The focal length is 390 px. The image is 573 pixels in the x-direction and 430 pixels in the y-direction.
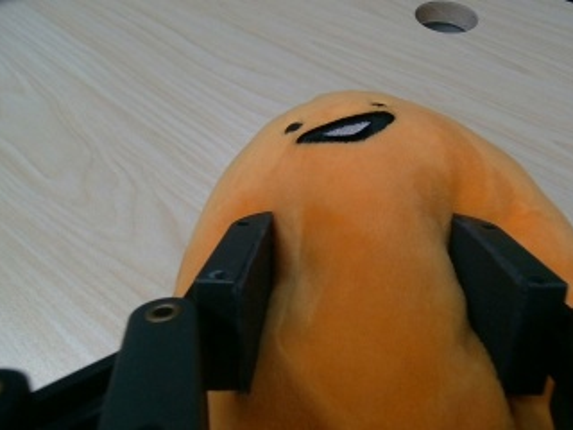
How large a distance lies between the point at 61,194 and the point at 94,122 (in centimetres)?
5.6

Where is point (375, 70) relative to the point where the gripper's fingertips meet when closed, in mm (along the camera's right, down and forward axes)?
(42, -105, 151)

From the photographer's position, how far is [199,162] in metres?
0.23

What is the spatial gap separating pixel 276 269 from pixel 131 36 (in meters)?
0.28

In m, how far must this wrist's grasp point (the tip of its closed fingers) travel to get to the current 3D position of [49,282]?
0.15

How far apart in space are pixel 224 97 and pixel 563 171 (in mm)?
206

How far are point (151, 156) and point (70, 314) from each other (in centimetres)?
9.4

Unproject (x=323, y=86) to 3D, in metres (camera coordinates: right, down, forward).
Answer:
(0.025, -0.085, 0.256)

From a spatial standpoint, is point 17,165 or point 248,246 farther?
point 17,165

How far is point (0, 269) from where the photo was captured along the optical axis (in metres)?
0.20

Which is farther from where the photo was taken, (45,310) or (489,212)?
(45,310)

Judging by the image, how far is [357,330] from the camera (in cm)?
8.3

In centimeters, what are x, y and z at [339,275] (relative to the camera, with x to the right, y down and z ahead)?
(1.2, 1.4, 8.7)

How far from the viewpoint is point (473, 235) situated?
8.5cm

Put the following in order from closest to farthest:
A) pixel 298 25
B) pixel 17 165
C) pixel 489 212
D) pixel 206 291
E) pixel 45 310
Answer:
pixel 206 291
pixel 489 212
pixel 45 310
pixel 17 165
pixel 298 25

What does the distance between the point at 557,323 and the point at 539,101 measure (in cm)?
22.1

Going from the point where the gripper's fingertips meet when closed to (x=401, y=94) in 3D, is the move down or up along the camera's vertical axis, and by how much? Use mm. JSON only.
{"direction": "up", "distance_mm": 85}

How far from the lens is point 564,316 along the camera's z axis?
0.07 meters

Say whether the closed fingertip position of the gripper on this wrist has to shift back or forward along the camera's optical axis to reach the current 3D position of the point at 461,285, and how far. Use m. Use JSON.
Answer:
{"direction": "back", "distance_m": 0.021}

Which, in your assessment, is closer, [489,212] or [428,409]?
[428,409]

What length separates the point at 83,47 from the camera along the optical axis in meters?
0.30

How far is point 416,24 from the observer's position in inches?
11.54

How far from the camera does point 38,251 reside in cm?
19.9

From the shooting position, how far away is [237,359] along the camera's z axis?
0.247ft

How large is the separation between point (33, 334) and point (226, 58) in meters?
0.21

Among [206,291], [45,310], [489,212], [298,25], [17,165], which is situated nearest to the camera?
[206,291]

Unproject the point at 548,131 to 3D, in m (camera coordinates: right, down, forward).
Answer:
(0.156, -0.050, 0.218)
